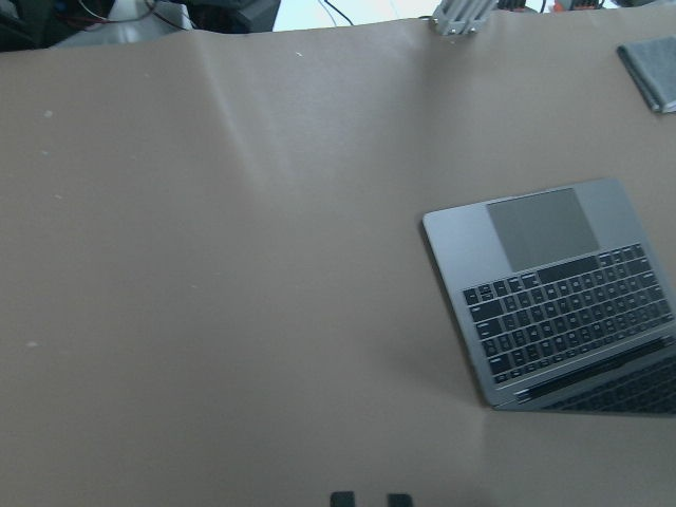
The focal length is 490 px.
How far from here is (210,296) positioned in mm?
449

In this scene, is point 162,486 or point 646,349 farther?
point 646,349

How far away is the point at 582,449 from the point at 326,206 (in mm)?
365

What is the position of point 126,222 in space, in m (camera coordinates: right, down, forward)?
(-0.194, -0.031, 0.449)

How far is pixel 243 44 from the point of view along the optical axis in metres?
0.554

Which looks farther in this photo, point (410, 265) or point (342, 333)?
point (410, 265)

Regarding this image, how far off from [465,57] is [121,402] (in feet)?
1.881

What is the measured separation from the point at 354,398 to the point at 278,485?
9.9 cm

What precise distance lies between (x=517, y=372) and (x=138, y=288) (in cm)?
37.7

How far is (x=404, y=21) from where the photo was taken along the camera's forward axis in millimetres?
640

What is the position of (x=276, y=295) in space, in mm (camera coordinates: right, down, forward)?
(-59, 37, 467)

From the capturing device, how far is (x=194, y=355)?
0.427 m

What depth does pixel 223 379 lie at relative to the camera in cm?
42.8

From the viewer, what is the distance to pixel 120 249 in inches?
17.29

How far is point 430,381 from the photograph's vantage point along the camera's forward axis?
0.482 metres

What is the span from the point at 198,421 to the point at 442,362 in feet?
0.781

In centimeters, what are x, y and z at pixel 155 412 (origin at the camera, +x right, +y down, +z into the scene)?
(-15.0, 12.8, 40.4)

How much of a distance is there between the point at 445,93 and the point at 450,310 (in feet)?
0.925

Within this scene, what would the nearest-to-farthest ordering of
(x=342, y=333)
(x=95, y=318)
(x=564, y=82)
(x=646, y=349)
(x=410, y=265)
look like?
(x=95, y=318), (x=342, y=333), (x=410, y=265), (x=646, y=349), (x=564, y=82)

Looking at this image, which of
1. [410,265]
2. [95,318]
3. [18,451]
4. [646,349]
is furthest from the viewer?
[646,349]

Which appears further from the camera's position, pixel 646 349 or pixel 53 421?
pixel 646 349

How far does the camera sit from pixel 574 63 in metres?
0.713

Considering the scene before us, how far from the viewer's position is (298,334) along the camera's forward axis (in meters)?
0.460
